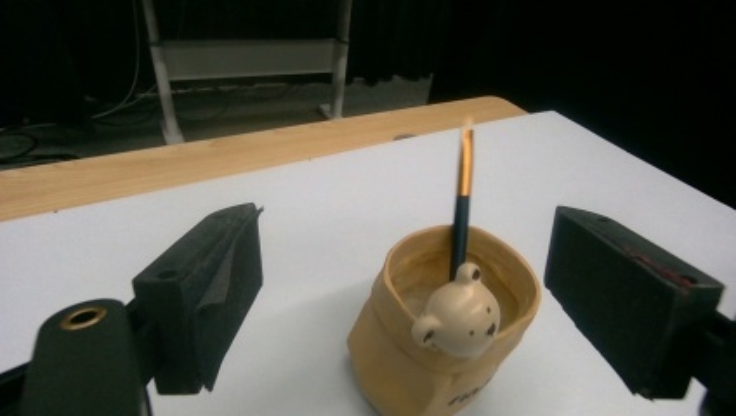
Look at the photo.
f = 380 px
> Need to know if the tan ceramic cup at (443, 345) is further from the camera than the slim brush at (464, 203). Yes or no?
no
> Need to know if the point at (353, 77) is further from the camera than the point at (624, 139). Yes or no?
yes
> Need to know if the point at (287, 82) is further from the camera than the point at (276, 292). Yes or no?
yes
